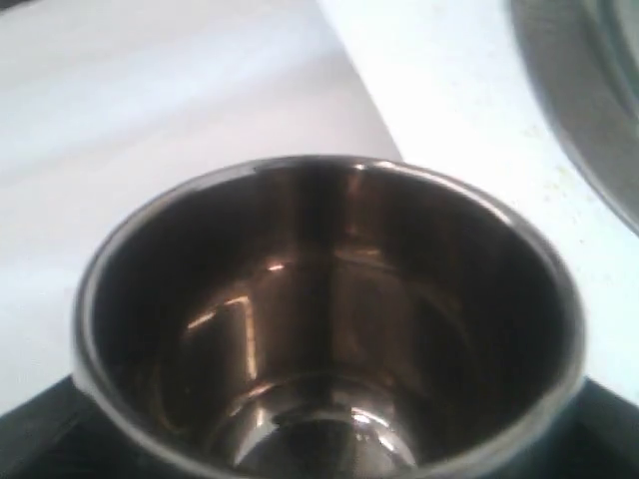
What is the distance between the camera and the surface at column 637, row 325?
Approximately 30.5 centimetres.
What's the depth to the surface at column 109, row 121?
Approximately 55.3 centimetres.
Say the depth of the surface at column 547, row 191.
Approximately 33.4 centimetres.
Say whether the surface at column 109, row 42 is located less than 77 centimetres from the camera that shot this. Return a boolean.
True
